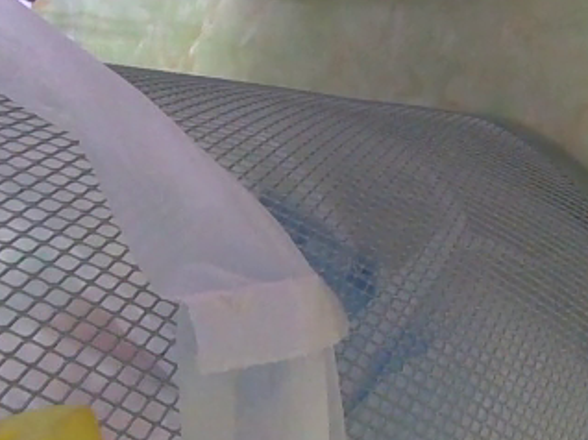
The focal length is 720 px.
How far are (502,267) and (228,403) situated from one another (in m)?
0.112

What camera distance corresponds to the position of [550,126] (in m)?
0.268

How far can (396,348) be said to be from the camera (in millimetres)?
168

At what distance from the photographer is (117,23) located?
61.3 cm

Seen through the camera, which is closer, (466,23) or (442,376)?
(442,376)

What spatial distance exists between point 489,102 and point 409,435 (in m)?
0.173

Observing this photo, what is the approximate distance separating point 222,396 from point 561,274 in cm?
13.5

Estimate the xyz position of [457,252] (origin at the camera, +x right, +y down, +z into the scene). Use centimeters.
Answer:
(4.4, 0.9, 19.0)

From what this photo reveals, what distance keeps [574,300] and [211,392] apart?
0.137 meters

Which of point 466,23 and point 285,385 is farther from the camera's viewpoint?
point 466,23

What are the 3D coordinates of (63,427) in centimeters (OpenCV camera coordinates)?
(-2.7, 2.4, 9.3)

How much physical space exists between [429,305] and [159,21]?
16.82 inches

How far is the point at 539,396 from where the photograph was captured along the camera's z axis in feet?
0.604

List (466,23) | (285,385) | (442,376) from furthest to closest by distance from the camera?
(466,23) > (442,376) > (285,385)

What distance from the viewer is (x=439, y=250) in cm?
18.7

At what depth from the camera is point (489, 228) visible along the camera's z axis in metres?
0.202

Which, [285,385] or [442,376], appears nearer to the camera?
[285,385]

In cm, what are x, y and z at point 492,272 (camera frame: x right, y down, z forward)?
(5.4, 1.4, 19.3)

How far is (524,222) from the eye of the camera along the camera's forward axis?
0.211 metres

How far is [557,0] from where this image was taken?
0.260 meters

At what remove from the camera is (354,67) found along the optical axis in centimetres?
36.5

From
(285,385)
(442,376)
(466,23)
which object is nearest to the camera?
(285,385)

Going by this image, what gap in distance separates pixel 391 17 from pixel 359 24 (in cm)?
2.4
